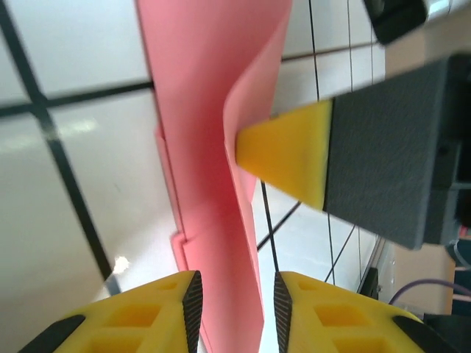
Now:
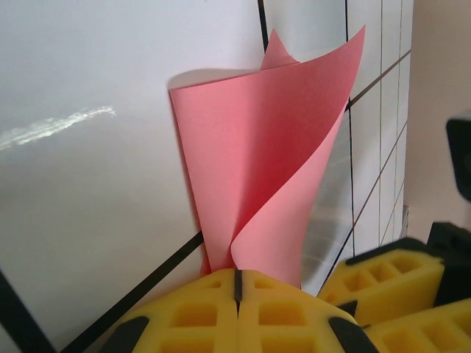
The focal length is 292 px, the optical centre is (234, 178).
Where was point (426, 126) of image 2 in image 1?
hidden
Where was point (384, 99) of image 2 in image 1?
[355, 71]
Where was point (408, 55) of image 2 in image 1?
hidden
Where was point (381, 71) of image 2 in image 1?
[350, 43]
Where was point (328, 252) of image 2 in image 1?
hidden
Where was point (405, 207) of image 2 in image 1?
hidden
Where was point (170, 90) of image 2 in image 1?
out of view
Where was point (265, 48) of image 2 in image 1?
out of view
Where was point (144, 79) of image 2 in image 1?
out of view
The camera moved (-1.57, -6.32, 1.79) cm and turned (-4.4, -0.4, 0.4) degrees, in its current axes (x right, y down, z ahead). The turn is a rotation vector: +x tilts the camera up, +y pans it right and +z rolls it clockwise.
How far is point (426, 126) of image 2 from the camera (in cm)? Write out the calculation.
Match in image 1: hidden, so can't triangulate
Depth by eye ≈ 49.7 cm
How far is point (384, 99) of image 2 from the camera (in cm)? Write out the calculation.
Match in image 1: (355, 71)
Lens distortion: small
Corrected for the turn = (355, 71) rotated by (4.4, 0.4, -0.4) degrees = (360, 44)
Parallax in y = 44 - 99 = -55 px
Pixels from centre = 44 - 178 = -134 px
Depth = (focal length * move down - pixels from centre * move ahead) / parallax = (292 * (-6.32) - (-134) * 1.79) / (-55) = (-1845.44 - (-239.86)) / (-55) = -1605.58 / (-55) = 29.2 cm
